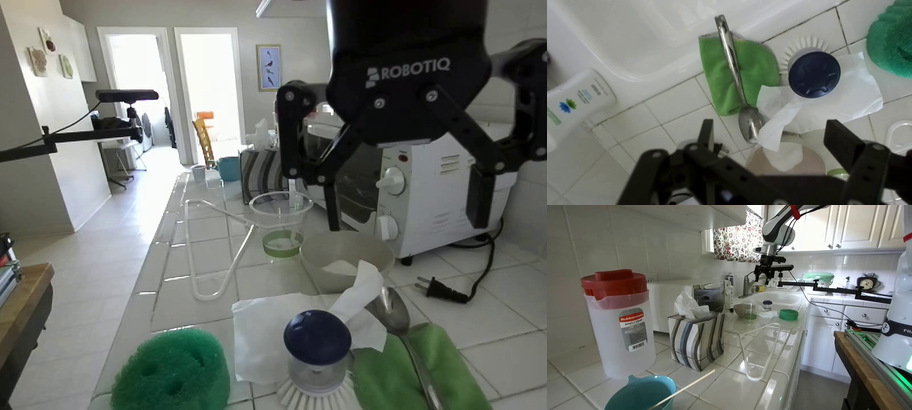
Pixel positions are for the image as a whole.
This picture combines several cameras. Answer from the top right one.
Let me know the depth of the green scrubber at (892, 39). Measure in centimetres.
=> 24.7 cm
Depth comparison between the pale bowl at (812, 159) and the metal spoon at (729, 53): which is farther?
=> the pale bowl
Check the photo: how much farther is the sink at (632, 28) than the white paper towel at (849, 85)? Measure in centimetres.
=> 4.6 cm
